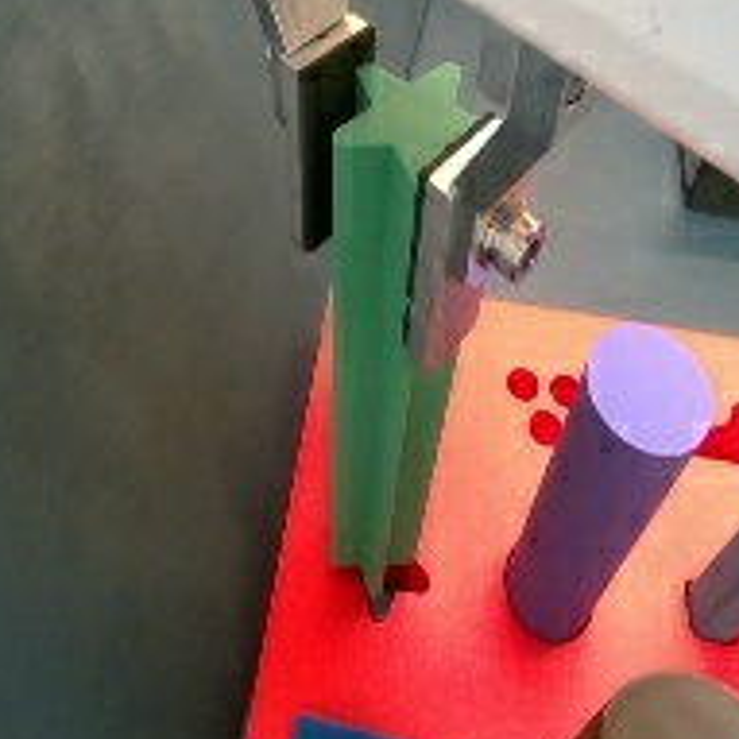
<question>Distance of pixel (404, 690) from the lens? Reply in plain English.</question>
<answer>Pixel (404, 690) sits about 22.1 cm away.</answer>
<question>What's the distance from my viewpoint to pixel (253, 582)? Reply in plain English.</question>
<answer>Estimated at 27.4 cm.</answer>
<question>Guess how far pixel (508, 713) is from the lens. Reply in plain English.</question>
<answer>I'd estimate 21.8 cm.</answer>
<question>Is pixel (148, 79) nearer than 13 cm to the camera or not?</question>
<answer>No</answer>
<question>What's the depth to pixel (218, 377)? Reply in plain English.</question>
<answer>That's 28.1 cm.</answer>
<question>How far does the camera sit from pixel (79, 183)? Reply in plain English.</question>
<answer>That's 24.6 cm.</answer>
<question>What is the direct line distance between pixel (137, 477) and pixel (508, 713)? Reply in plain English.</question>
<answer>Somewhere around 15.8 cm.</answer>
